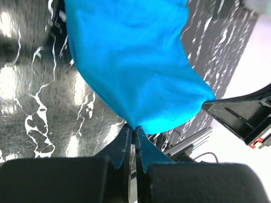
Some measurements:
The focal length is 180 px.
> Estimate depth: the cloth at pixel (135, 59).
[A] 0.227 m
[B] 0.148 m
[A]
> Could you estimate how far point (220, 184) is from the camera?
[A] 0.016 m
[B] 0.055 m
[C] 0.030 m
[C]
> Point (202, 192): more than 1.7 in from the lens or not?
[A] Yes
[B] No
[B]
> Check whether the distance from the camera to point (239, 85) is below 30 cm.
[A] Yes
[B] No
[B]
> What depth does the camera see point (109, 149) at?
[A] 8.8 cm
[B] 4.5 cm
[A]
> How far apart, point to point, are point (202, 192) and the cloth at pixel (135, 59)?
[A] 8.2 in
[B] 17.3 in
[A]
